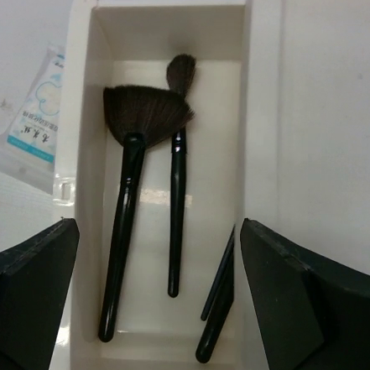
How far must the end effector move forward until its tips are level with the slim brush @ [177, 197] in millimeters?
65

The wide tray @ [336, 130] — left of the gripper or not? Yes or no?
No.

from the fingertips, is the fan brush @ [129, 206] under 160 millimeters away
Yes or no?
Yes.

How far forward is the wide tray @ [336, 130], measured from the fingertips along where the gripper points in millimeters?
48

Straight-line distance, gripper fingertips to the dark stick @ [219, 302] in millimeters?
101

Horizontally speaking, is the slim brush @ [177, 197] right of the tool tip? Yes or no?
Yes.

